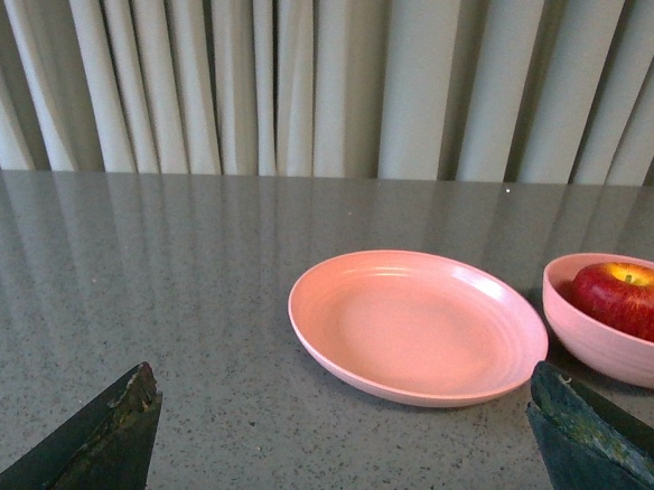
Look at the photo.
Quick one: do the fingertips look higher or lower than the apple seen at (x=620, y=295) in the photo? The fingertips are lower in the photo.
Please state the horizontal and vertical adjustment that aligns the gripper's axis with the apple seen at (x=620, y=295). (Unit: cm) You'd move 22.2 centimetres right and 10.0 centimetres down.
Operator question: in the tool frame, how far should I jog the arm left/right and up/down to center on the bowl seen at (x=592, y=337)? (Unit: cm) Shift 18.7 centimetres right and 11.2 centimetres down.
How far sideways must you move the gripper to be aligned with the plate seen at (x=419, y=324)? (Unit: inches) It comes to 3.7 inches right.
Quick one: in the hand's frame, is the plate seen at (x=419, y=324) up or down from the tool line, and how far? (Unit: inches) It's 6.0 inches down.
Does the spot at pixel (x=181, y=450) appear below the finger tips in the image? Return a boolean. True.
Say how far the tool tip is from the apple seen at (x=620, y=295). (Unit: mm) 306 millimetres.
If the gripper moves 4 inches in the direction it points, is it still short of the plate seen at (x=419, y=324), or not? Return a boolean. true
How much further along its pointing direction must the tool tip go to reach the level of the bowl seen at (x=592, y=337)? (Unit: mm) That'd be 154 millimetres.
